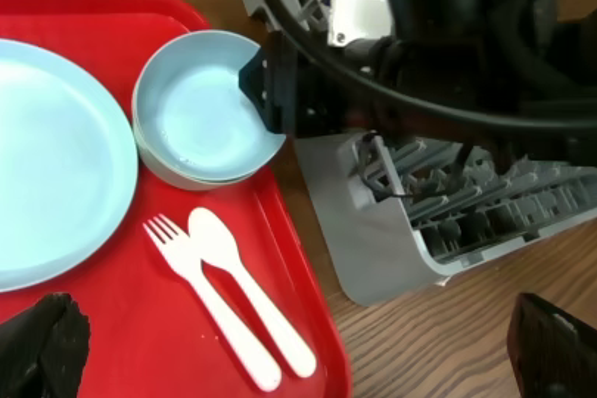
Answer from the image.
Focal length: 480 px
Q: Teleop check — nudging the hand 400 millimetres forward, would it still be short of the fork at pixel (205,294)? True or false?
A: False
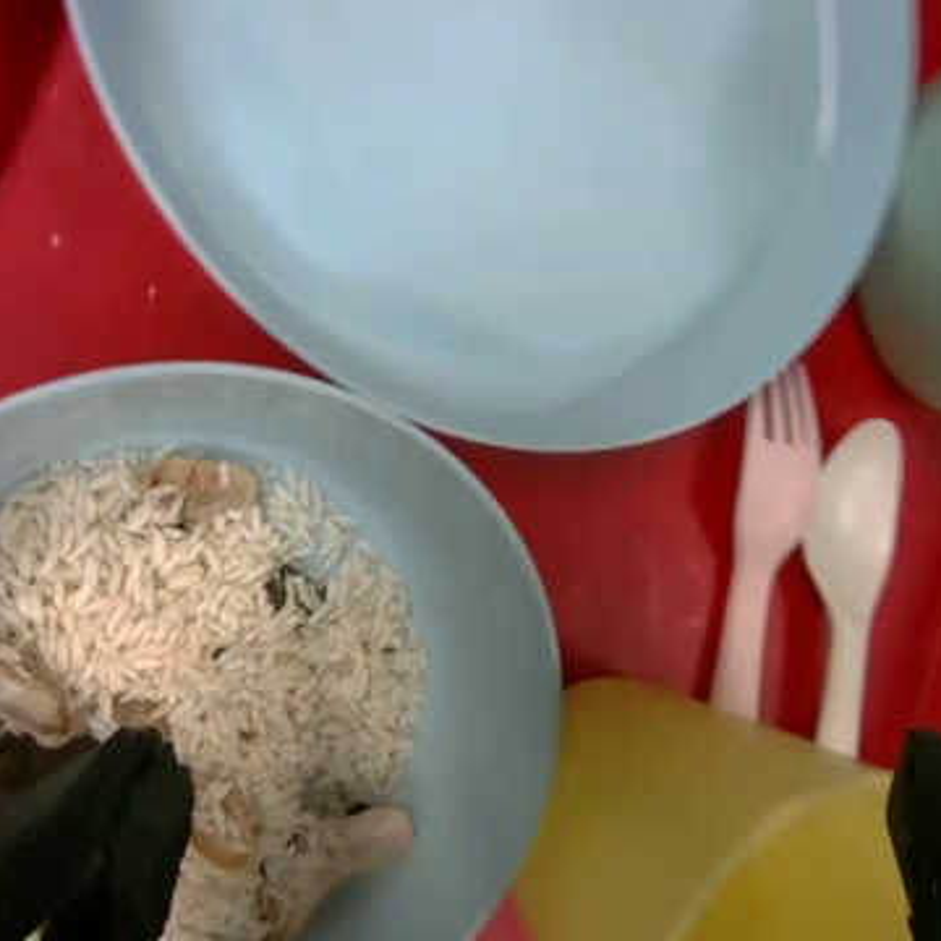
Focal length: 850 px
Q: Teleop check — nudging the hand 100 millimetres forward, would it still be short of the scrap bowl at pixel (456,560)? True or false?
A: False
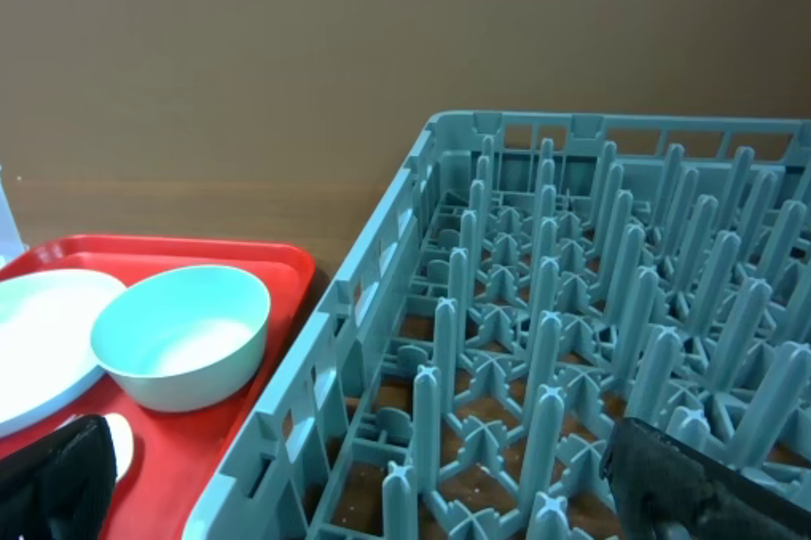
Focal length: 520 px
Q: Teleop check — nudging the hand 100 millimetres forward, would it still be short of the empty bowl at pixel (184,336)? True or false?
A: True
